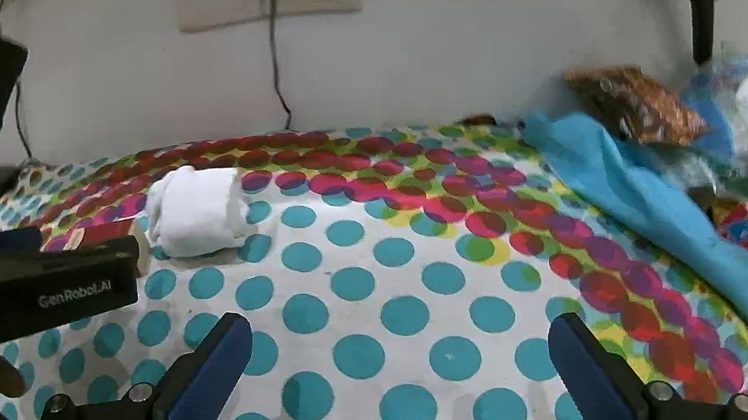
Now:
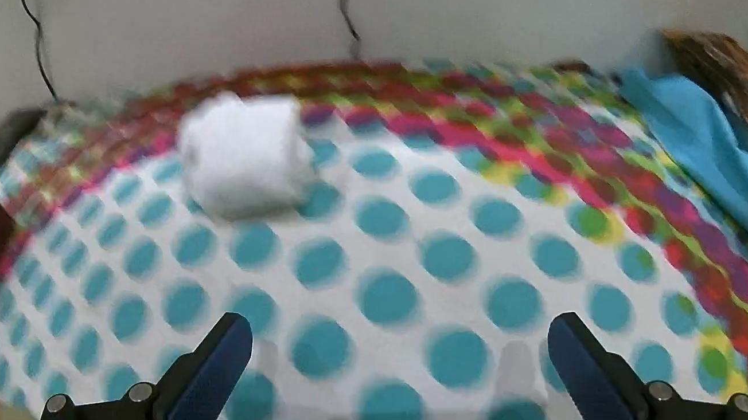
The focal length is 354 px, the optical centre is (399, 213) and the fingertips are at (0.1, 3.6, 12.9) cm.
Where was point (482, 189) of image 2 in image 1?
[384, 231]
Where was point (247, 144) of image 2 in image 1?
[200, 203]
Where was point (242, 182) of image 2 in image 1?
[196, 232]
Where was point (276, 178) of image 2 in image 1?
[222, 229]
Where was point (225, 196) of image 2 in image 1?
[183, 243]
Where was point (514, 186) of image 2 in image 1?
[411, 227]
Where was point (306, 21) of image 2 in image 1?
[246, 101]
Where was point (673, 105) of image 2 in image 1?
[567, 140]
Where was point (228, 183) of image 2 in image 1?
[185, 233]
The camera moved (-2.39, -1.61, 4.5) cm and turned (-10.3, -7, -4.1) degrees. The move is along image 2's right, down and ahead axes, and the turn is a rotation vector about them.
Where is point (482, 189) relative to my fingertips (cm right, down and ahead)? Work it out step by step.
In image 1: (384, 231)
Lens distortion: small
With the camera's turn undone = (384, 231) rotated by (10.3, 7, 4.1) degrees = (428, 167)
Parallax in x = 428 − 482 = -54 px
Pixels from centre = 428 − 399 = 29 px
Depth = (focal length × move right − pixels from centre × move ahead) ÷ parallax = (354 × (-2.39) − 29 × 4.5) ÷ (-54) = (-846.06 − 130.5) ÷ (-54) = -976.56 ÷ (-54) = 18.1 cm
Right of the camera = (x − centre x) × depth ÷ focal length = (482 − 399) × 18.1 ÷ 354 = 4.2 cm
Down from the camera = (y − centre y) × depth ÷ focal length = (189 − 213) × 18.1 ÷ 354 = -1.2 cm
Offset = (right, down, depth) − fingertips = (4.2, -1.2, 18.1) − (0.1, 3.6, 12.9) = (4.1, -4.8, 5.2) cm
Is that point where the fingertips would close? no
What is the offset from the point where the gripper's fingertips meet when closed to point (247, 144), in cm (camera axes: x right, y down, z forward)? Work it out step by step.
In image 1: (200, 203)
Lens distortion: too large to triangulate
Depth by eye ≈ 14.5 cm
Right of the camera ≈ -6.8 cm
Down from the camera ≈ -3.1 cm
Offset = (right, down, depth) − fingertips = (-6.8, -3.1, 14.5) − (0.1, 3.6, 12.9) = (-6.9, -6.7, 1.6) cm
Is that point where the fingertips would close? no
